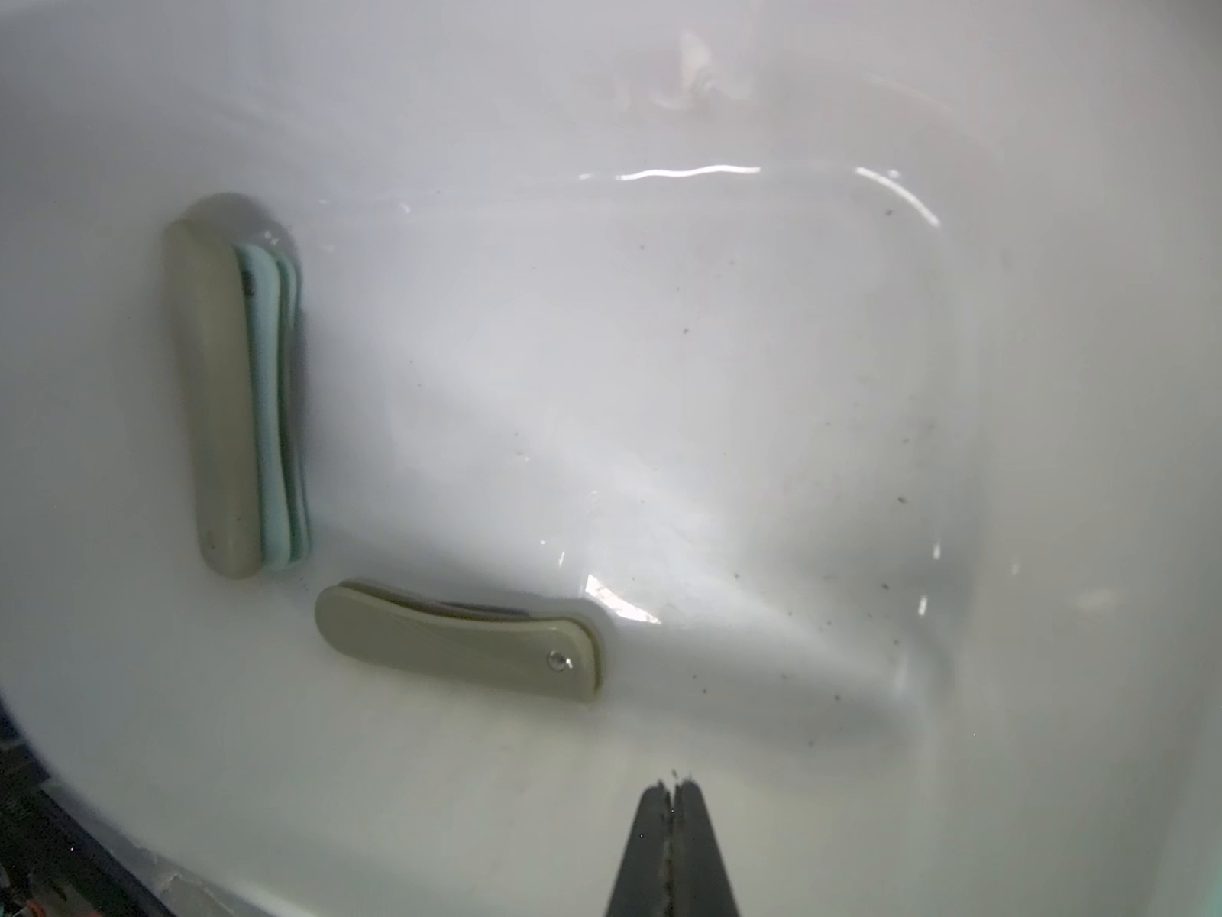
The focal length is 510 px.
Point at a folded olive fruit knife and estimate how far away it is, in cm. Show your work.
Position in the image: (460, 638)
Edge pixels: (451, 680), (463, 605)
Apparent span = √((463 - 451)² + (680 - 605)²) = 76 px
Physical span ≈ 2.4 cm
Distance from the camera = focal length · physical span / apparent span = 510 · 2.4 / 76 = 16.1 cm
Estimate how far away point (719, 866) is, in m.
0.070
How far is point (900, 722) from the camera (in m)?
0.126
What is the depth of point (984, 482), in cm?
11.0
